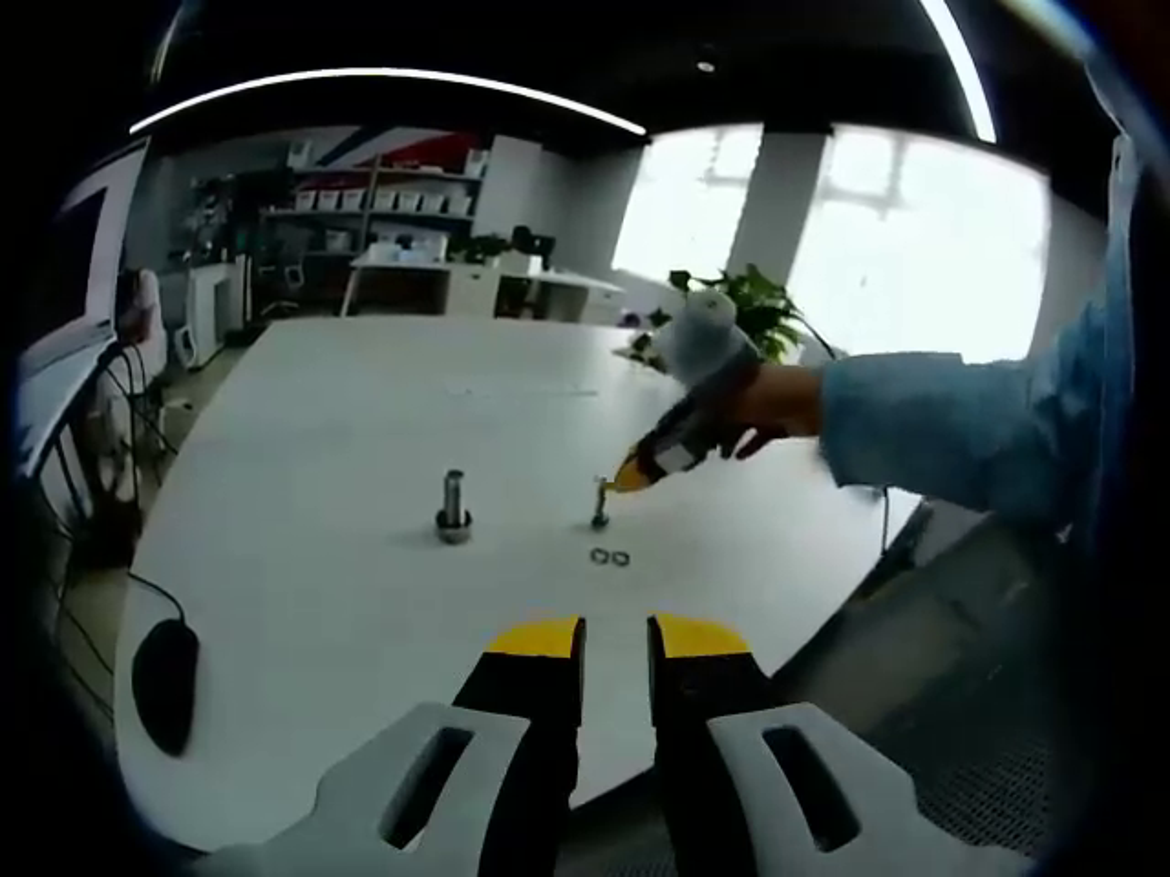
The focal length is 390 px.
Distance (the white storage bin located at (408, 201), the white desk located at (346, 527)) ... 534 centimeters
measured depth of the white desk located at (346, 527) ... 30 centimeters
